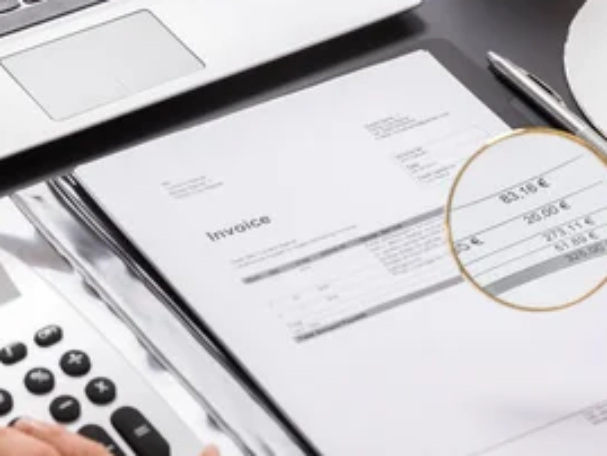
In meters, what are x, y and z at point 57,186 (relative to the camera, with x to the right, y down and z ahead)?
(-0.15, -0.02, 0.90)

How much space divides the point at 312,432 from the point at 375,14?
1.11 ft

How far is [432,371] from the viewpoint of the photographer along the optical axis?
806mm

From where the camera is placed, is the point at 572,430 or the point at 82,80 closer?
the point at 572,430

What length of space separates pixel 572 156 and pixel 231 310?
208mm

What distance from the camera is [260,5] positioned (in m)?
1.00

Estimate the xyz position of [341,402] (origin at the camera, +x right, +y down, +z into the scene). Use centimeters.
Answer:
(2, 9, 79)

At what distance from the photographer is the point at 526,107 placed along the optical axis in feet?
3.17

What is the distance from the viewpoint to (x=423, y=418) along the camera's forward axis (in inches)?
30.8

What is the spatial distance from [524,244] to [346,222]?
110 millimetres

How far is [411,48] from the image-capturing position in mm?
1012

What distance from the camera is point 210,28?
0.99 meters

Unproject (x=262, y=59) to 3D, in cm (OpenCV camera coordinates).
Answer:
(-3, -11, 97)

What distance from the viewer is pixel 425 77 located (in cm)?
98

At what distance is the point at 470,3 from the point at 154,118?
0.25 meters

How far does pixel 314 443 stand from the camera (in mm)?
768

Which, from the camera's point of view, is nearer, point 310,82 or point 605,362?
point 605,362

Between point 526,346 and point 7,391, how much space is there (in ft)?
0.91

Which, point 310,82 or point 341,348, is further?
point 310,82

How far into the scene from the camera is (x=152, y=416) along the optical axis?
29.4 inches

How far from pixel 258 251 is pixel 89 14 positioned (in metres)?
0.23
